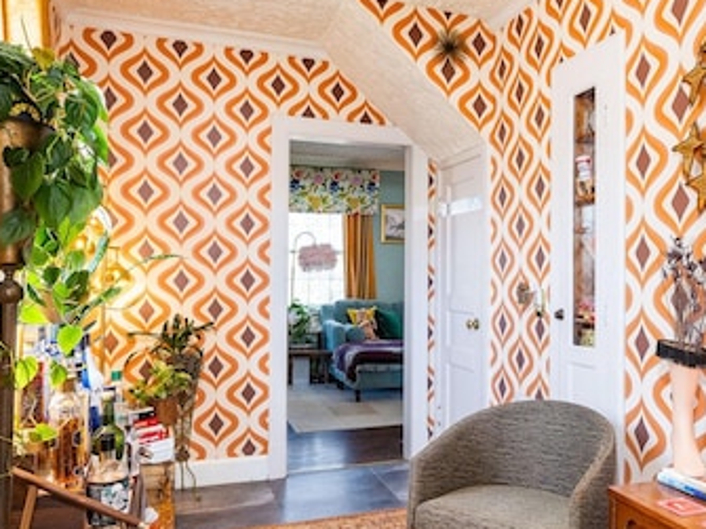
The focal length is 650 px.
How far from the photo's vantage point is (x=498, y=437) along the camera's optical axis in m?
2.61

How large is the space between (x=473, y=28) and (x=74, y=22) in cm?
230

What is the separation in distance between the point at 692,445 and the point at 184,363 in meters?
2.82

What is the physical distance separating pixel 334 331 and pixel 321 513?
4212 mm

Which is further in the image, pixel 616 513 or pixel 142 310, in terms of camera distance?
pixel 142 310

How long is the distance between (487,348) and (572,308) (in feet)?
2.92

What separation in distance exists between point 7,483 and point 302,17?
317 cm

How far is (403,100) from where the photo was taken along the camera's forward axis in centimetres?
412

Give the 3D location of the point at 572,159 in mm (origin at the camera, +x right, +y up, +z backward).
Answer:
(1027, 491, -2927)

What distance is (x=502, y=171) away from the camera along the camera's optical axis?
3.60 meters

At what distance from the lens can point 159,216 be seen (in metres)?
4.17

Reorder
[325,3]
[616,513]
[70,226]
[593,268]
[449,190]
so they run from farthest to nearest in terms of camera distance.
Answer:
[449,190] > [325,3] > [593,268] > [616,513] > [70,226]

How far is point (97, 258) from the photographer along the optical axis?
1.97 m

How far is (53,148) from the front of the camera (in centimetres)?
131

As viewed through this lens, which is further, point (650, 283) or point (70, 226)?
point (650, 283)

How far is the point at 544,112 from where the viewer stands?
317 centimetres

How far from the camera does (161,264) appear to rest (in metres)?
4.18

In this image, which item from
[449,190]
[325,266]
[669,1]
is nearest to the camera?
[669,1]

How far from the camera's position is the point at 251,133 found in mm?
4328

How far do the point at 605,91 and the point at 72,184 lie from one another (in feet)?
7.14

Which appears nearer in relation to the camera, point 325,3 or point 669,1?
point 669,1

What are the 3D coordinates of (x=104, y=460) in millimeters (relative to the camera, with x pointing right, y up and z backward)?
(-696, -562, -1948)

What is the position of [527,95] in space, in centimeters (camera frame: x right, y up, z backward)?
(93, 89, -335)
